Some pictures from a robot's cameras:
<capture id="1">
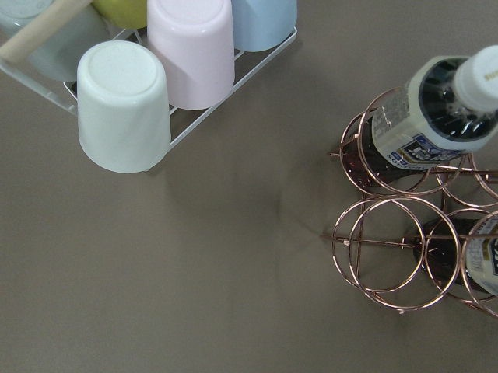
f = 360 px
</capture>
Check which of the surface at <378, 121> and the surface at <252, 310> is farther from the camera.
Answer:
The surface at <252, 310>
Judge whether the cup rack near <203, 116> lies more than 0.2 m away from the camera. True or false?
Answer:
True
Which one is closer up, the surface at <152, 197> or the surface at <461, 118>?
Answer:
The surface at <461, 118>
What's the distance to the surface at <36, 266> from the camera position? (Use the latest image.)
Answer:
0.389 m
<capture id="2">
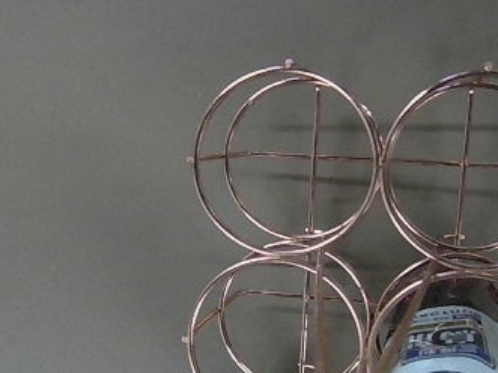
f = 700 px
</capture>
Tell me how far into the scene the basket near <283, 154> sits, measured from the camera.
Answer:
0.474 m
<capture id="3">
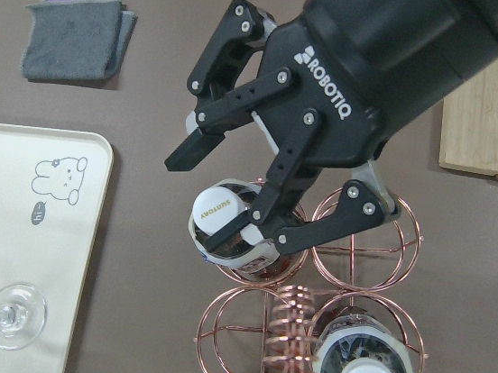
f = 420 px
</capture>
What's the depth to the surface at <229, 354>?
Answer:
0.439 m
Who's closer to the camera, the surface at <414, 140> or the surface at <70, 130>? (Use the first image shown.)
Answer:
The surface at <414, 140>
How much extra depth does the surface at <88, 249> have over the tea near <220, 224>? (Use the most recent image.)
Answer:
0.210 m
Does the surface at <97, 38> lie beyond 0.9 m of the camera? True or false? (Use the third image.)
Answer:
False
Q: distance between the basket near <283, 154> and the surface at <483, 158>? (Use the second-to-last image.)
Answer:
0.129 m
